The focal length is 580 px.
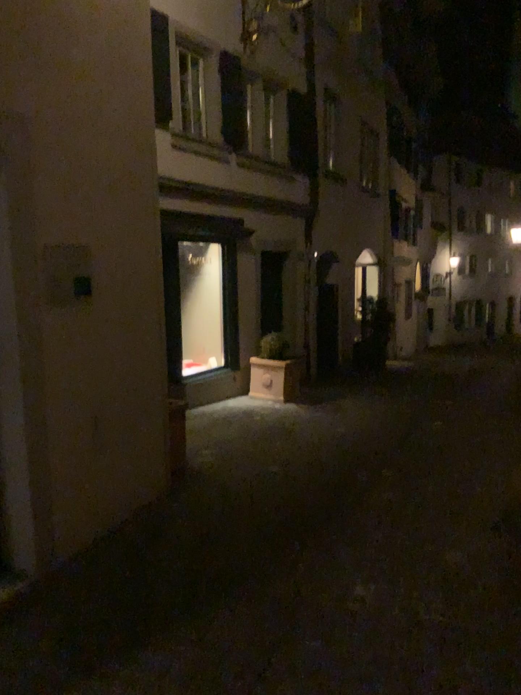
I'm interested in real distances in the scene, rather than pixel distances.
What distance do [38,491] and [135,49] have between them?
2.79m

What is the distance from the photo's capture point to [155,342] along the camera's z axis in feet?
13.3

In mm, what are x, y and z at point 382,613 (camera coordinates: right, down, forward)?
(597, 1326, 2814)

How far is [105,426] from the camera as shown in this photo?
3.53m

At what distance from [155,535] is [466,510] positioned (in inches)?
85.5

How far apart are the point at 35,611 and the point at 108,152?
253 centimetres

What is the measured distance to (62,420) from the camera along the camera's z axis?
3.11 metres

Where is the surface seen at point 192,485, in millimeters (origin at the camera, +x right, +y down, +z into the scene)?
(-532, 1164, 4629)

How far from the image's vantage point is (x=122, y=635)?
2.61 metres

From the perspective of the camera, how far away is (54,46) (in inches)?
117

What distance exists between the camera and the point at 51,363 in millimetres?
3000

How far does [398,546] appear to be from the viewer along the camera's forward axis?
11.7 ft

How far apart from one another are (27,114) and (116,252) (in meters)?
0.98

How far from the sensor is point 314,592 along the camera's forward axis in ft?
9.96

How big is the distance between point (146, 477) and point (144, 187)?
1.99 metres

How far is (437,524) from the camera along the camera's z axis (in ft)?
12.7

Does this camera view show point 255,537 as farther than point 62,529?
Yes

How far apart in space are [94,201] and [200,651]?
7.91 feet

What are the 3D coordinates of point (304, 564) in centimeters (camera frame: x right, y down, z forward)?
(26, 129, 333)
